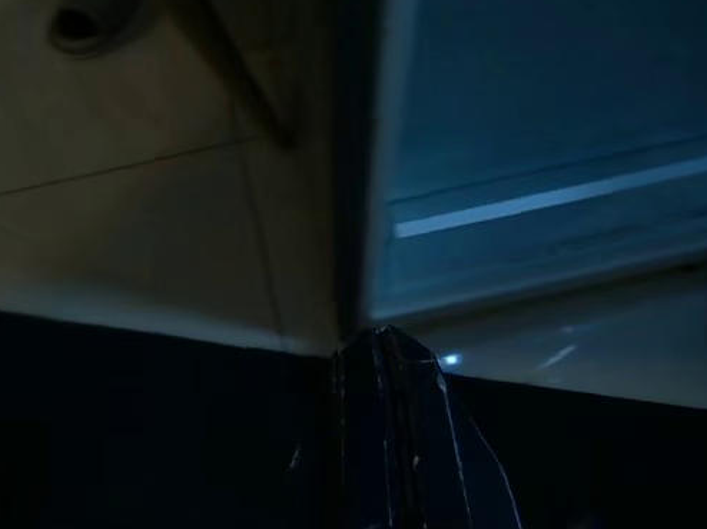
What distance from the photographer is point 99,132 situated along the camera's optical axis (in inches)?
32.66

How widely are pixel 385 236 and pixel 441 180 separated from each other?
0.202 ft

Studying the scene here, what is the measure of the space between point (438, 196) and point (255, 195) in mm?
388

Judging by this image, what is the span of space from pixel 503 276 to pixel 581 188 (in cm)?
15.2

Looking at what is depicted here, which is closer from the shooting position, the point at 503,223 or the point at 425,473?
the point at 425,473

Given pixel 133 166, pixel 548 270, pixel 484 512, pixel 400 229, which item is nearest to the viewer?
pixel 484 512

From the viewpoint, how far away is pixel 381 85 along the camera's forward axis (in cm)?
26.3

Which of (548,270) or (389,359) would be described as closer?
(389,359)

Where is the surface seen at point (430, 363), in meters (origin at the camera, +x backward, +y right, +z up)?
(-0.086, 0.012, -0.015)

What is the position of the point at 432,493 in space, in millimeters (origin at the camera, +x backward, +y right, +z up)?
(-67, 10, -27)

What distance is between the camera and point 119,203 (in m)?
0.80

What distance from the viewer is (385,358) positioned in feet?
0.28

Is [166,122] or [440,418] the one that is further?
[166,122]

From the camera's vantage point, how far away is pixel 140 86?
84.7 cm

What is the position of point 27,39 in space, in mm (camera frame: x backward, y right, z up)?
(-872, -508, 352)

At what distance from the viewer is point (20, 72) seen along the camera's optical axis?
85.6 cm

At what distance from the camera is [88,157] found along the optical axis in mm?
820

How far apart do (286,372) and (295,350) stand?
1.11 inches

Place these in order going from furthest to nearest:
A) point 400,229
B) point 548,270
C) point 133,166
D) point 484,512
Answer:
point 133,166
point 548,270
point 400,229
point 484,512

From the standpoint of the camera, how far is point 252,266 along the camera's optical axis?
0.74 m

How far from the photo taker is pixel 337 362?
3.57 inches

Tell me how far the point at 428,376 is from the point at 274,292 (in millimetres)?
649

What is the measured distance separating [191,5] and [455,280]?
0.37m
